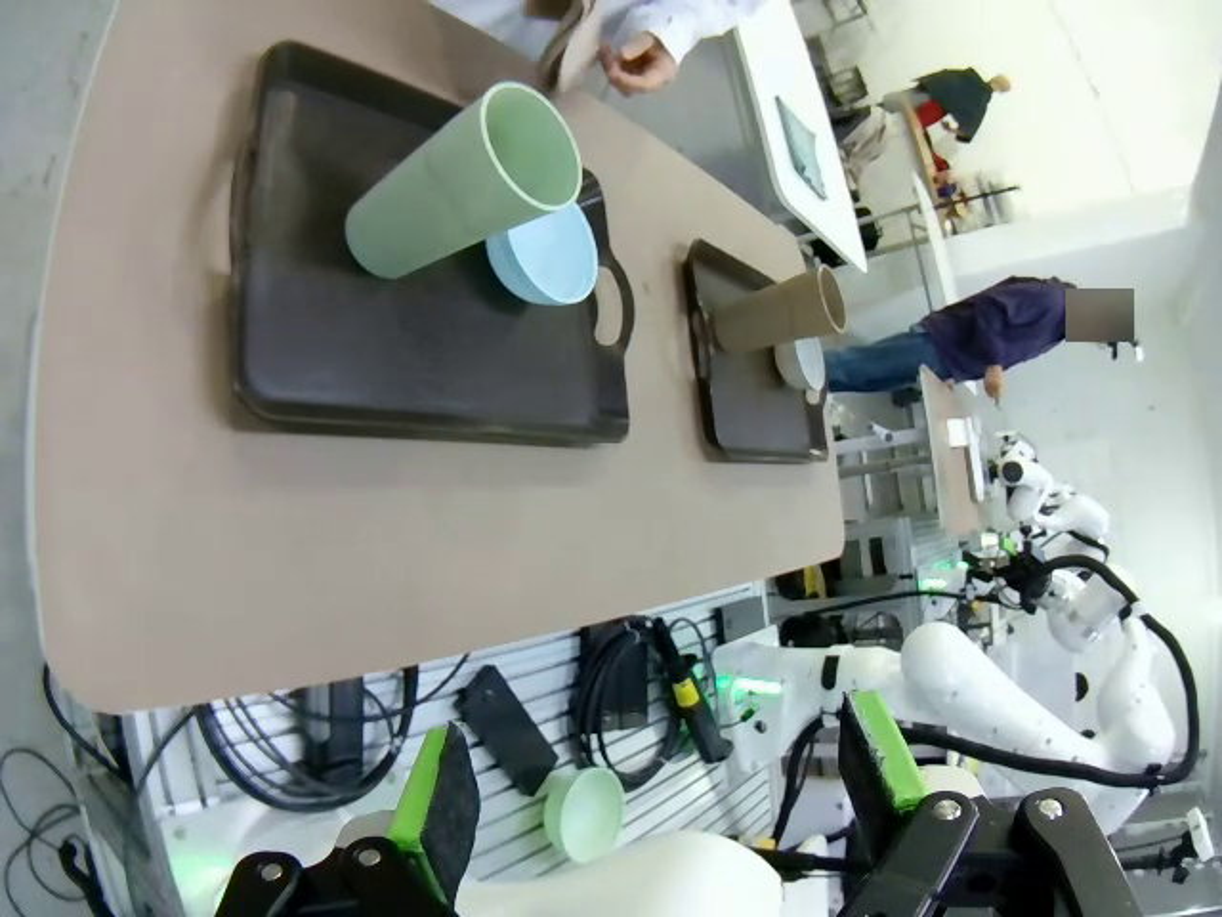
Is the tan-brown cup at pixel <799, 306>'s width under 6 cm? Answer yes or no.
No

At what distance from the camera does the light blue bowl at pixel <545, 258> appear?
54.3 cm

